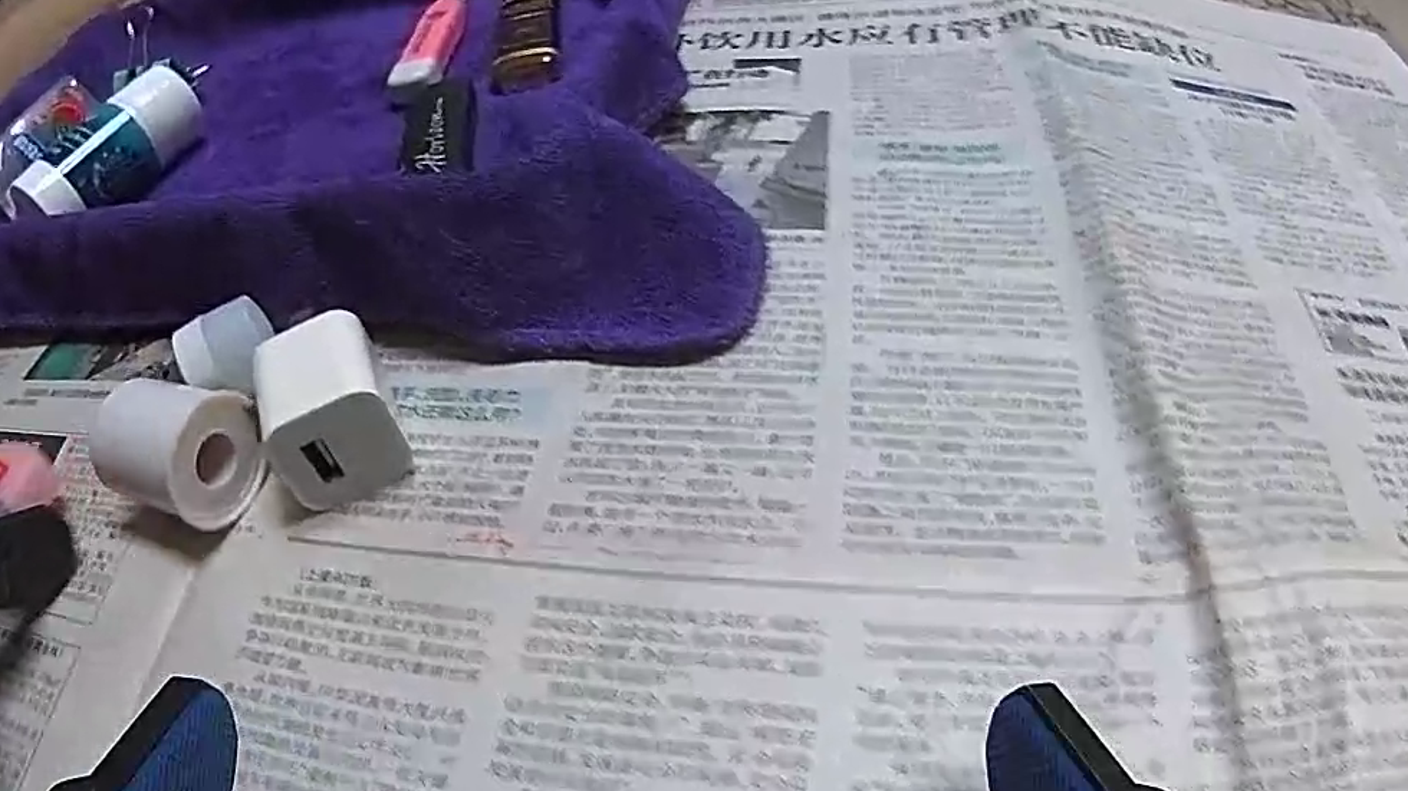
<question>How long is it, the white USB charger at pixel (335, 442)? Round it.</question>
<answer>4 cm</answer>
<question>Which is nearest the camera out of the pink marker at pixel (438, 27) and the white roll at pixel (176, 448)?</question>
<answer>the white roll</answer>
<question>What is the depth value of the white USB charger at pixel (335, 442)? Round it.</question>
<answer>17 cm</answer>
